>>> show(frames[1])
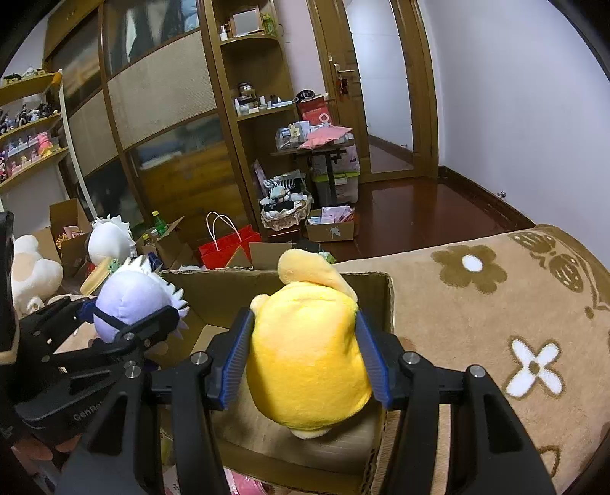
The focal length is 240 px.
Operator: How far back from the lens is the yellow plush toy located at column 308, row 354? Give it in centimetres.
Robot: 9.7
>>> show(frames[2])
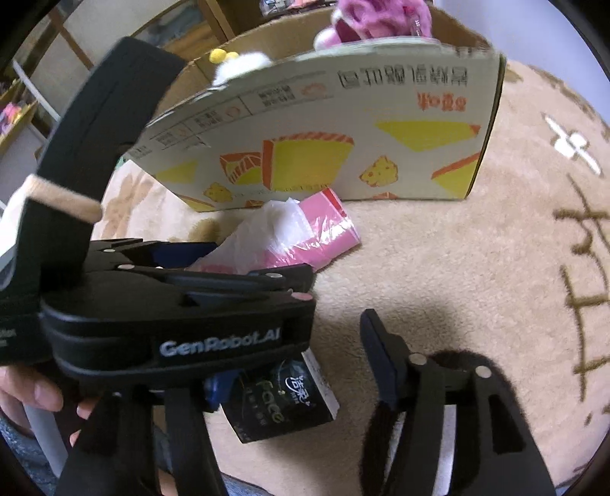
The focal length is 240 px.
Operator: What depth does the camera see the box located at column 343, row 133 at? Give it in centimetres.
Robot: 10.7
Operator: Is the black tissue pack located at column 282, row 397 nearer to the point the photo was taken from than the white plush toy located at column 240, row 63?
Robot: yes
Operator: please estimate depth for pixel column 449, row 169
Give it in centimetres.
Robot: 11.2
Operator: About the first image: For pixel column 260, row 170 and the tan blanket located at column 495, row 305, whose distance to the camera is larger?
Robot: pixel column 260, row 170
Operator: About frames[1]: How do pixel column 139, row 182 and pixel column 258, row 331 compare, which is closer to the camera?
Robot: pixel column 258, row 331
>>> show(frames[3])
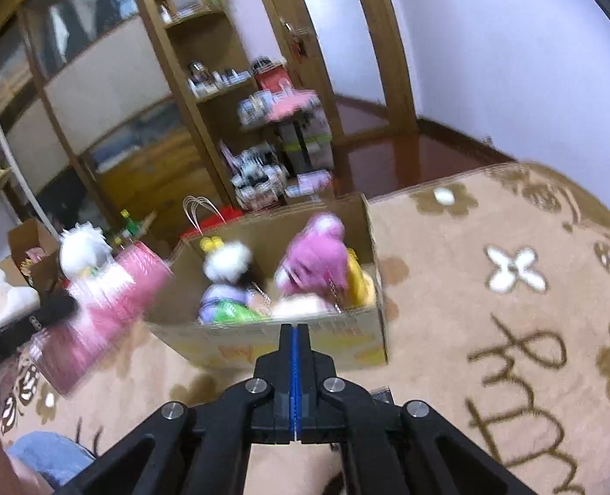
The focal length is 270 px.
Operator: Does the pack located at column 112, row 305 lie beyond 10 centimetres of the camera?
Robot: yes
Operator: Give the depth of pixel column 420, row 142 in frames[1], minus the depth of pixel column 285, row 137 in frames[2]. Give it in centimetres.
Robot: 151.4
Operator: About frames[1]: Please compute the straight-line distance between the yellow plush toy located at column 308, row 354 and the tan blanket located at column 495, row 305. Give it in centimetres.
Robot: 26.7
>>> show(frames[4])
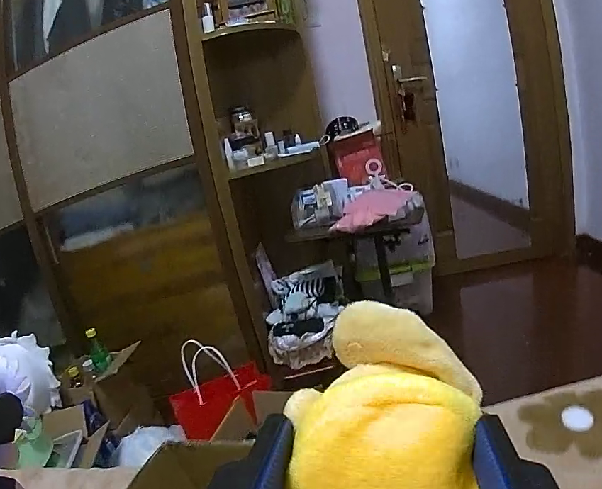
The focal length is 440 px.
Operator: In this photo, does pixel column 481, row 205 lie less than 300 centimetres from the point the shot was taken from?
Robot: yes
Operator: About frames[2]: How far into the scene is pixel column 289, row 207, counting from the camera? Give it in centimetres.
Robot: 15.5
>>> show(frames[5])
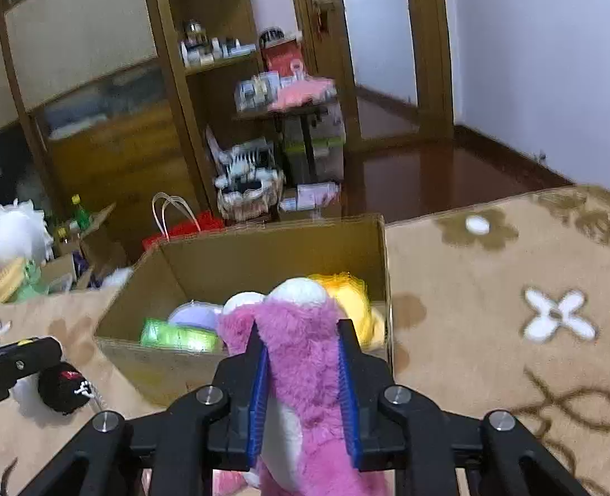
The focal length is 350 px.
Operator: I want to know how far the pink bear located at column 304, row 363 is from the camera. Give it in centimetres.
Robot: 9.8
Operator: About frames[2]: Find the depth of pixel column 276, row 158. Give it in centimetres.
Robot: 13.2
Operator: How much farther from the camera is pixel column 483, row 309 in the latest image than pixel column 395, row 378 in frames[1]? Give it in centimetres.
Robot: 25.9
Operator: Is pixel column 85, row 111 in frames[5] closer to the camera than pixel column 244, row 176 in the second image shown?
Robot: no
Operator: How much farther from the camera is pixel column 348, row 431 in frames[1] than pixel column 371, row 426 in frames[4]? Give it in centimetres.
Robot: 6.4
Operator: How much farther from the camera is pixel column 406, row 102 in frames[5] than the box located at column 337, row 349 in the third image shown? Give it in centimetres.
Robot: 172.9
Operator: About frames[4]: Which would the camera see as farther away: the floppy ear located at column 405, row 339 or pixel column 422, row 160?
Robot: pixel column 422, row 160
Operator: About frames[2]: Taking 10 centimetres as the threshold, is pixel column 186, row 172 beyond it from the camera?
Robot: yes
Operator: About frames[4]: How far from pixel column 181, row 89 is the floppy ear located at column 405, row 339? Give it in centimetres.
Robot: 127.1
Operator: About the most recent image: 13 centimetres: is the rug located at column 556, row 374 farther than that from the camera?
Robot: yes
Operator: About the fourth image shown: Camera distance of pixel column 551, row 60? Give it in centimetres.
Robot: 169.3
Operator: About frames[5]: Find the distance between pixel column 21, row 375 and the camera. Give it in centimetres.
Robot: 14.2
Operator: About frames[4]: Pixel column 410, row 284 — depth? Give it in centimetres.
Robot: 154.6
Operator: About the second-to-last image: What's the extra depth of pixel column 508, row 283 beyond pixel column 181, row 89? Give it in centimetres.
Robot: 58.5
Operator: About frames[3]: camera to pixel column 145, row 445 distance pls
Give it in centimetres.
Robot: 4.6
